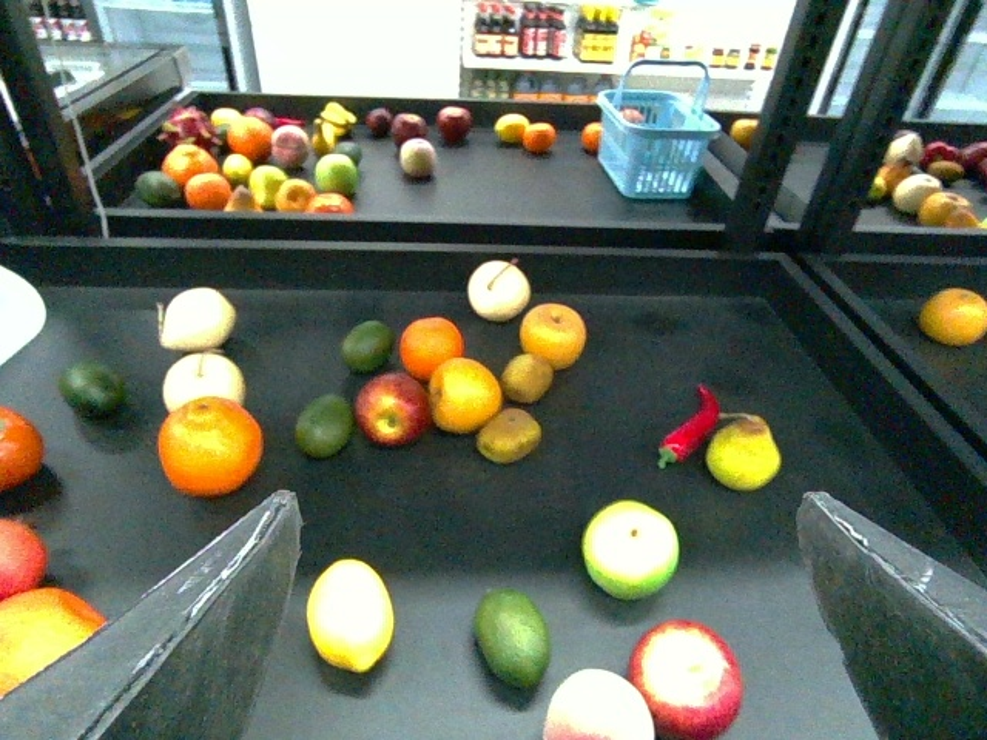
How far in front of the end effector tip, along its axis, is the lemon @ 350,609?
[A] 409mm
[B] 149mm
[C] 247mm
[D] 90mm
[C]
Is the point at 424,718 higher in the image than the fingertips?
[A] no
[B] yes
[A]
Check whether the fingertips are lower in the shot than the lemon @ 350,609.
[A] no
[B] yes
[A]
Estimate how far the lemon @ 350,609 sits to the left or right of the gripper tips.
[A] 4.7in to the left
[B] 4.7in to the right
[A]
